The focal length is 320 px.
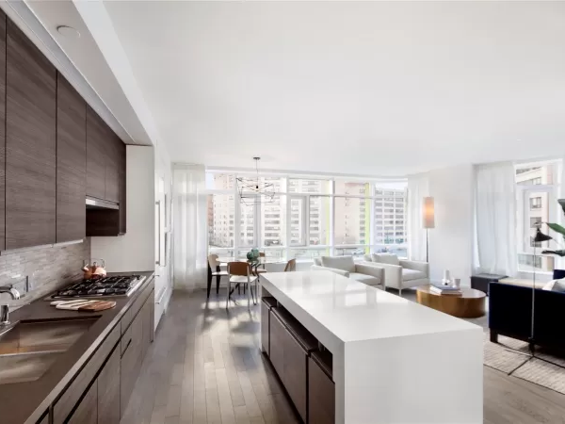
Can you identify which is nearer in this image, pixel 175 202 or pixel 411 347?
pixel 411 347

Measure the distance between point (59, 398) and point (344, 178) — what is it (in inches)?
284

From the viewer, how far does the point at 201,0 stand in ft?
5.44

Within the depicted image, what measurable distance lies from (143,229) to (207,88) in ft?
5.86

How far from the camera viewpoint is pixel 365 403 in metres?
1.47

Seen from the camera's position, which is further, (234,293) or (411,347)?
(234,293)

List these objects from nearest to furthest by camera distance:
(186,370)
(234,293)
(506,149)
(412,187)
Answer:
(186,370), (506,149), (234,293), (412,187)

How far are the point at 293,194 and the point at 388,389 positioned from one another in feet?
20.2

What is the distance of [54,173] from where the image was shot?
172cm

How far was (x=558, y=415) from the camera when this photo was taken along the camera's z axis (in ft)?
7.67

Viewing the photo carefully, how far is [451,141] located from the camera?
15.3ft

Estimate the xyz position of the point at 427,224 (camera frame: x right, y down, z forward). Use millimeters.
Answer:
(3088, 270, 6848)

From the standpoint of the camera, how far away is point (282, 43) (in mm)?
2057

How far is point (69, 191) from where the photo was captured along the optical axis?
6.37 feet

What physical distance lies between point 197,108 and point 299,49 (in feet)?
4.88

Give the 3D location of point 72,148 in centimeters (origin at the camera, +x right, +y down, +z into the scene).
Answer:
(-134, -41, 200)

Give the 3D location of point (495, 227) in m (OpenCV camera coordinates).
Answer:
(4.07, 0.30, 6.18)

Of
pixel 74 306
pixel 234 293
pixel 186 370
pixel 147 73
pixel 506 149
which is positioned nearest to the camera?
pixel 74 306

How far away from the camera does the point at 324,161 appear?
6092 millimetres

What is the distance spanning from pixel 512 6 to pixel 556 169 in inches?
220

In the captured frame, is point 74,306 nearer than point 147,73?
Yes

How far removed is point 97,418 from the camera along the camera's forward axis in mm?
1560

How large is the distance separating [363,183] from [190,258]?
4.73 meters
